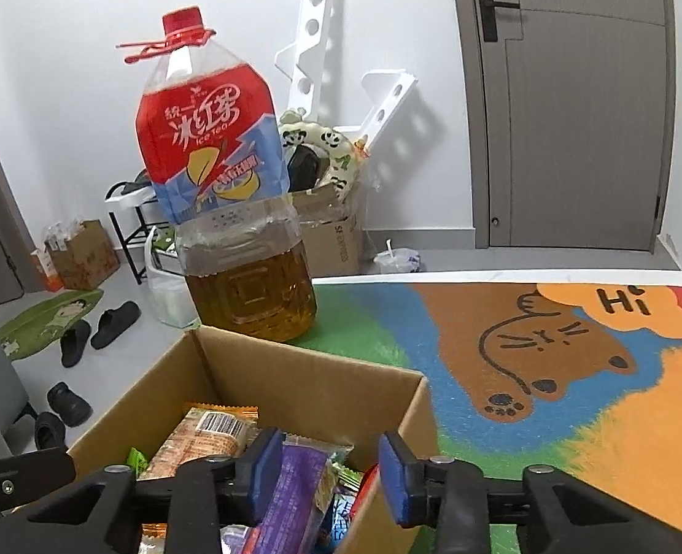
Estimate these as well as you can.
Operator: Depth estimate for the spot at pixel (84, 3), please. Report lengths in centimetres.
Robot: 160 centimeters, roughly.
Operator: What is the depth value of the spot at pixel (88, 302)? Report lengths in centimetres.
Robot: I'd estimate 209 centimeters.
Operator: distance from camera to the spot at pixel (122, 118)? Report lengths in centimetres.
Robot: Looks like 190 centimeters.
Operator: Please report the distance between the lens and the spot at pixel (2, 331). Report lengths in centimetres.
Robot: I'd estimate 205 centimeters.
